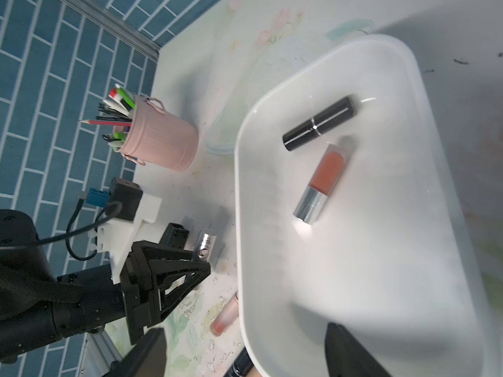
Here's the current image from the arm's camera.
Input: Along the approach direction, how far must the gripper still advance to reach the pink pen cup @ (163, 139)?
[a] 112 mm
[b] 193 mm
[c] 333 mm
Output: [c] 333 mm
Input: Operator question: is the pink pen cup @ (163, 139) to the gripper's left in this view?
[a] Yes
[b] No
Output: [a] Yes
